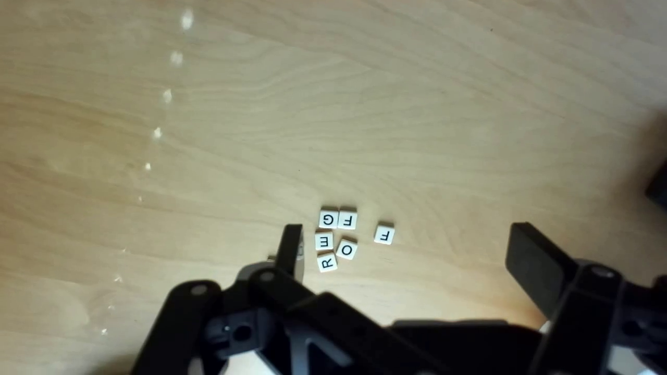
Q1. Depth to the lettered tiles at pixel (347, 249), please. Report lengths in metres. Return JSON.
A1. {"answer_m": 0.41}

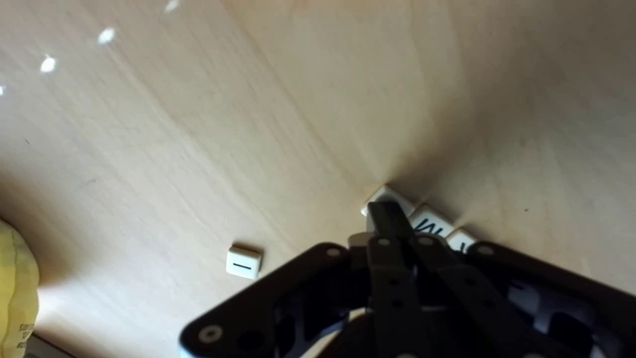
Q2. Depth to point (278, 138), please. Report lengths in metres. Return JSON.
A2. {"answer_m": 0.16}

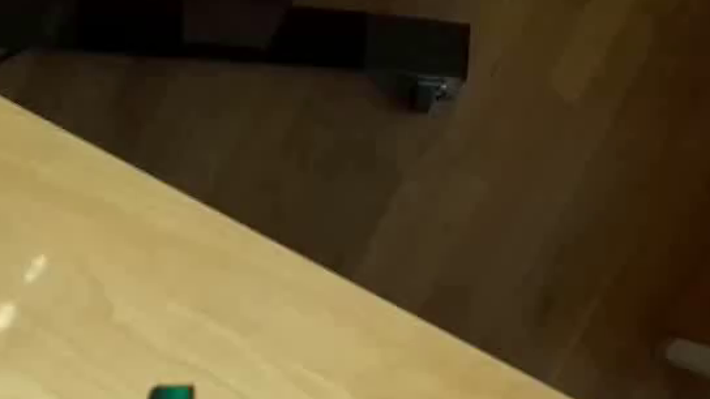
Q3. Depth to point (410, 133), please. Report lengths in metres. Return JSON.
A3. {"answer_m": 1.44}

